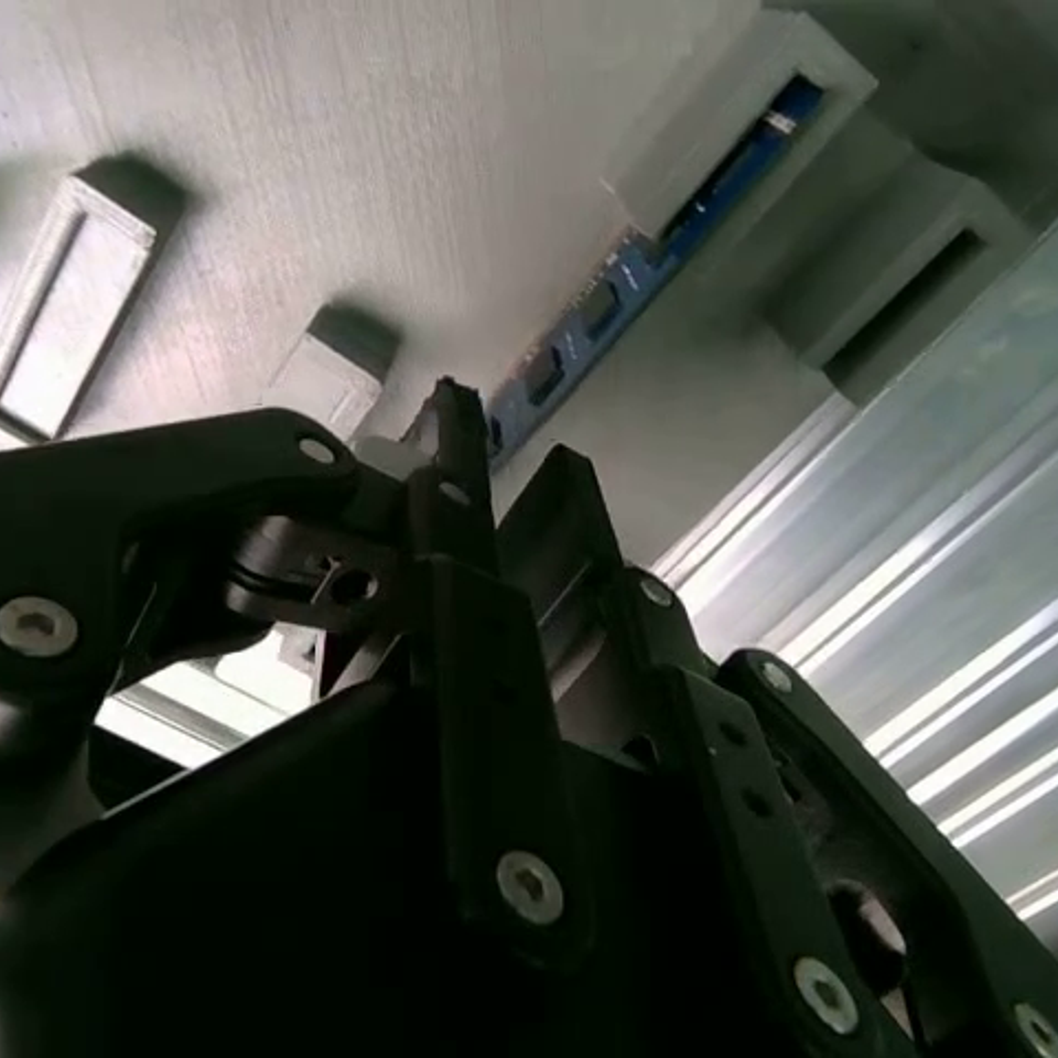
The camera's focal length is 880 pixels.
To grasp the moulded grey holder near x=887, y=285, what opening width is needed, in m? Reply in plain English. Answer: 0.024m or so.
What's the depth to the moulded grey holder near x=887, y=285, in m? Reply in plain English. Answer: It's 0.134m away.
